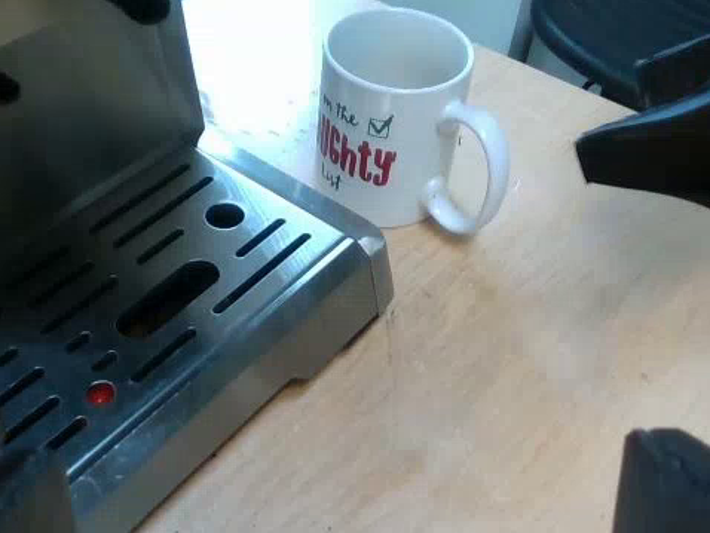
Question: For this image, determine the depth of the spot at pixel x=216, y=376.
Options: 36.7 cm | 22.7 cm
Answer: 36.7 cm

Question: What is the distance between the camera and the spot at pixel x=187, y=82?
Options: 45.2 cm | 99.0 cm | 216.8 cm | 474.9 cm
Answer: 45.2 cm

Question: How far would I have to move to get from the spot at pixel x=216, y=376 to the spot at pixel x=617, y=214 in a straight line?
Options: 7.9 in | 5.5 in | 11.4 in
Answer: 11.4 in

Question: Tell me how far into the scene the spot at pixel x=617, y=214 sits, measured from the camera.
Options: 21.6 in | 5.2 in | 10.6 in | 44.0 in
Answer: 21.6 in

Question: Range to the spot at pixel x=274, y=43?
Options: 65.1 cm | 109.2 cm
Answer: 65.1 cm

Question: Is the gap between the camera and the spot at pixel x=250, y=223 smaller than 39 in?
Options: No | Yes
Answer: Yes

